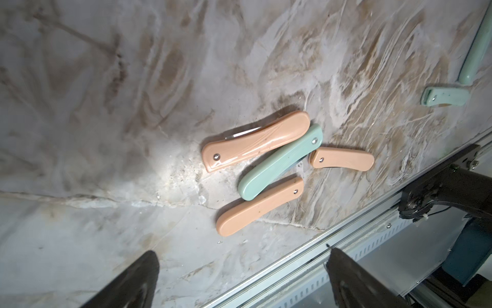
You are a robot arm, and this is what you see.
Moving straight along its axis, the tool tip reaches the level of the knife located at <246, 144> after 2.6 inches.
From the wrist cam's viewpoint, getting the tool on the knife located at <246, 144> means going up.
